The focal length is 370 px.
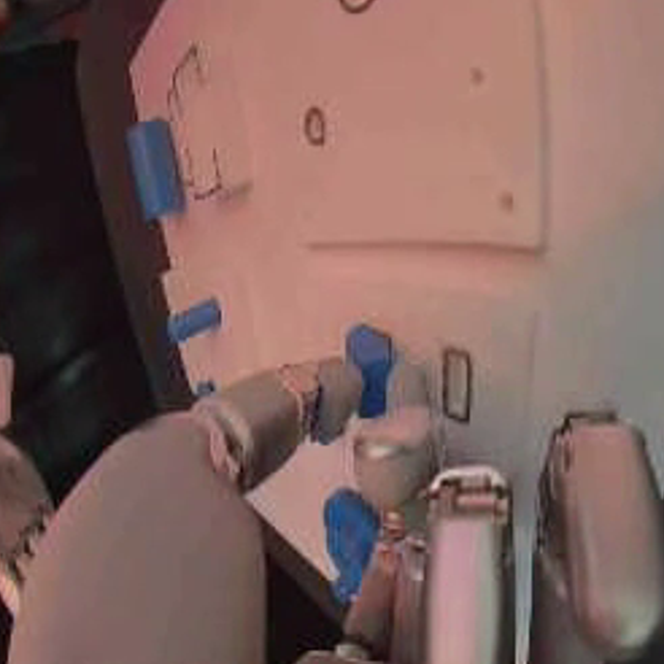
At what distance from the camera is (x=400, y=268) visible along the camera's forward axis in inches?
5.25

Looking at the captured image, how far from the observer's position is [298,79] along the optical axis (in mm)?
142

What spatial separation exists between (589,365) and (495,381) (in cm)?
3.2

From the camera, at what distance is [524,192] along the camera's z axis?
0.303ft

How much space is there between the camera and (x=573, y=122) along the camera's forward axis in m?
0.077

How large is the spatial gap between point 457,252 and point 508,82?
0.045 metres

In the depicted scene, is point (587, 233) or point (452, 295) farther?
point (452, 295)

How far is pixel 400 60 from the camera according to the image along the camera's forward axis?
108mm

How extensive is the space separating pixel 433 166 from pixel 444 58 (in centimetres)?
2.7

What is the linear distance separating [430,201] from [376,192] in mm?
22

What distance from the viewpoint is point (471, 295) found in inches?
4.51

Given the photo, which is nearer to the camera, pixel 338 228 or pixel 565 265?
pixel 565 265

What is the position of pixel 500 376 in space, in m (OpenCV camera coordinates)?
(0.055, 0.010, 0.113)

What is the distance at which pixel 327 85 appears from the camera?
0.132m

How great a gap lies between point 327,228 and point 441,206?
0.054m

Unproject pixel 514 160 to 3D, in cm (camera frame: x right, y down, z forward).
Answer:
(4.9, -3.9, 9.2)

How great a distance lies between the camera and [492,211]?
102 millimetres

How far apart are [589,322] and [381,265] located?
0.075 m

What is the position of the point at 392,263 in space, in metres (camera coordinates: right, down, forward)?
(0.022, -0.021, 0.135)

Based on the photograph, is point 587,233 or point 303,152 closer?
point 587,233

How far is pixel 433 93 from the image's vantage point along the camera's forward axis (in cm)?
10.4
